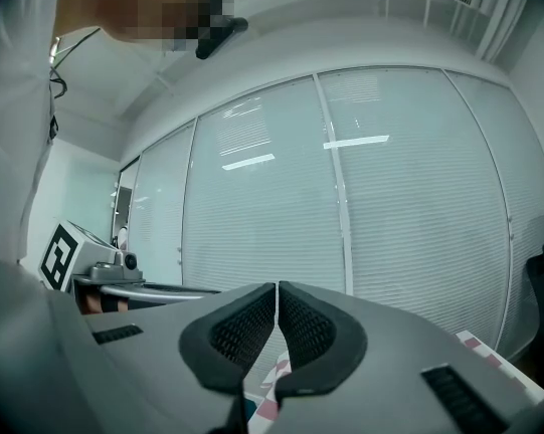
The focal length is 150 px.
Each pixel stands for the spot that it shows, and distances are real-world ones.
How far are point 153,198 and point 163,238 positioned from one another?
0.442 metres

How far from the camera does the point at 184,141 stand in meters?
1.185

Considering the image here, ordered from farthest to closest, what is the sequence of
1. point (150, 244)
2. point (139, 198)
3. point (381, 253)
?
point (139, 198) > point (150, 244) > point (381, 253)

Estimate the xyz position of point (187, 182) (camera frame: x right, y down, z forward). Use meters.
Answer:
(-0.652, -0.259, 1.074)

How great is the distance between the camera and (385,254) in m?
0.573

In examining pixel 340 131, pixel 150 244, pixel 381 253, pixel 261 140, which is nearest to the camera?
pixel 381 253

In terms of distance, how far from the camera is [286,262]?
2.455ft

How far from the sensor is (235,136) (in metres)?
0.964

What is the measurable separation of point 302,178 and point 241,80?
1098 mm

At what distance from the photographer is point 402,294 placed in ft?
1.701

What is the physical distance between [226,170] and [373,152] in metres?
0.869

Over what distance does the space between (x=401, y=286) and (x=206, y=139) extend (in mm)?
1546

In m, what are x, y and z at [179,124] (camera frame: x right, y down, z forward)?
(-0.937, -0.910, 1.237)

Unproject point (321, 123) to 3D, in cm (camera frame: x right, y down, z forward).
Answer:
(27.9, -53.7, 74.9)

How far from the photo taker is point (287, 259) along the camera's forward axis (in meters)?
0.748

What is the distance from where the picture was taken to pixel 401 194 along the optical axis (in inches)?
22.32

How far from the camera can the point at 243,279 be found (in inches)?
32.30

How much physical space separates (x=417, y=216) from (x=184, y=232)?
4.557ft

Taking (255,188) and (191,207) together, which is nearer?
(255,188)

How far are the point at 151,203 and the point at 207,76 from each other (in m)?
1.496

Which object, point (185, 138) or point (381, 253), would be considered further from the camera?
point (185, 138)

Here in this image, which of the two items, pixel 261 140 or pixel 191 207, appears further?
pixel 191 207

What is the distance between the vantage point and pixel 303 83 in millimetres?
823
